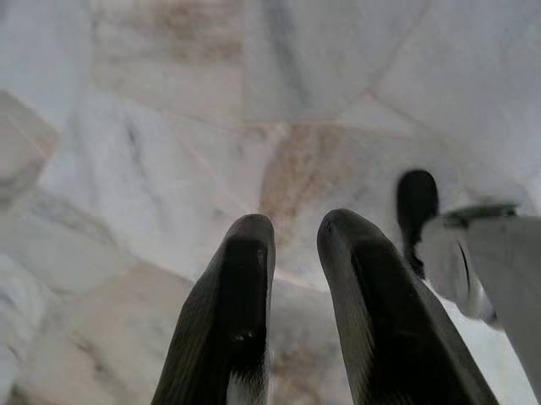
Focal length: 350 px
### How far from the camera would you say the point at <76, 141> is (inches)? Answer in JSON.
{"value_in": 31.7}

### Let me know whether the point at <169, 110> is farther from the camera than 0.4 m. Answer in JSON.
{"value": true}

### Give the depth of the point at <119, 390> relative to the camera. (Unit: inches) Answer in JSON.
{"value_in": 33.4}

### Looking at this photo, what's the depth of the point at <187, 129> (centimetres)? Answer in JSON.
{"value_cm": 70.6}

